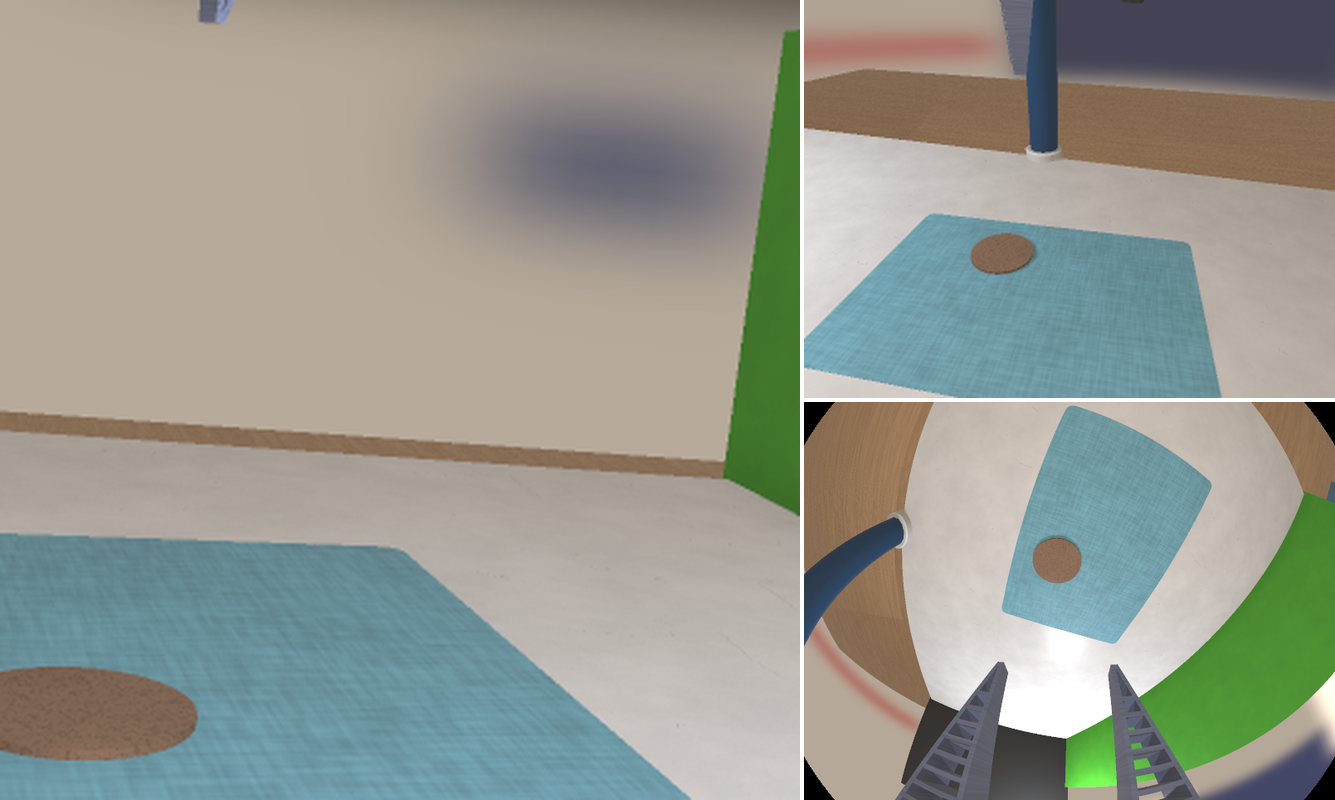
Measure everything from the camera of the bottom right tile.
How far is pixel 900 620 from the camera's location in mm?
1387

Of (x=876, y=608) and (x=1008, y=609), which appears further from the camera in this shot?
(x=876, y=608)

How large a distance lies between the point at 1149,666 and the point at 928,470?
2.560ft

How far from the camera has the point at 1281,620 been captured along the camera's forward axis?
0.267 meters

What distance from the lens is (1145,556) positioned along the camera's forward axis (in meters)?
0.351

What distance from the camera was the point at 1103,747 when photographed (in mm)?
716

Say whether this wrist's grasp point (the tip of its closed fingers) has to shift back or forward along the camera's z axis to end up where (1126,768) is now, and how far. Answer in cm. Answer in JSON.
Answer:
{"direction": "back", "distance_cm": 6.0}

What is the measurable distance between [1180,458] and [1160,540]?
0.170 metres

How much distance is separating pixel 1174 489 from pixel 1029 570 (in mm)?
322

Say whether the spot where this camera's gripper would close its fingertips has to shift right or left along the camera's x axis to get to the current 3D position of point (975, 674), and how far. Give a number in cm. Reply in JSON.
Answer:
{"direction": "left", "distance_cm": 33.7}

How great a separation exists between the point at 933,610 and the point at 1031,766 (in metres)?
1.031

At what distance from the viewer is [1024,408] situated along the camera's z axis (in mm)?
196

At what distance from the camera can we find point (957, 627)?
47.5cm

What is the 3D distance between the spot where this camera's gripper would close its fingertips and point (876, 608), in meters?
2.403

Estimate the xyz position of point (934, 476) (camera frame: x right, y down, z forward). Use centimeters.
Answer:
(-26.4, -24.4, 25.2)

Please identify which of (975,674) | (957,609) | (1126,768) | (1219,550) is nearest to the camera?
(1126,768)

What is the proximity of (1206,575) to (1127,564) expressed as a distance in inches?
8.11

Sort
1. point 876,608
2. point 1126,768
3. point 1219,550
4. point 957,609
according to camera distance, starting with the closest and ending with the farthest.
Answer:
point 1126,768
point 1219,550
point 957,609
point 876,608

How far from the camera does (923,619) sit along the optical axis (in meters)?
0.464

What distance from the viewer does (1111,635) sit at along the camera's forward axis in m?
0.475

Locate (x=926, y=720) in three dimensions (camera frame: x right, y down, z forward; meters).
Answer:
(-0.824, 0.686, 0.732)

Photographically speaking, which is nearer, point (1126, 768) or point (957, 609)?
point (1126, 768)

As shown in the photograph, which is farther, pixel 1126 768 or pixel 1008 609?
pixel 1008 609

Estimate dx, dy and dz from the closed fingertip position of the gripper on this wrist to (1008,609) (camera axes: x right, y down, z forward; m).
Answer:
(-0.134, -0.027, 0.311)

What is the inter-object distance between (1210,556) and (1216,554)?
1.8 centimetres

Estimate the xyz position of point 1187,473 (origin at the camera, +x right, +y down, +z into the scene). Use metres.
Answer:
(0.217, -0.235, 0.249)

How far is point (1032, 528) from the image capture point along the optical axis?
0.327 meters
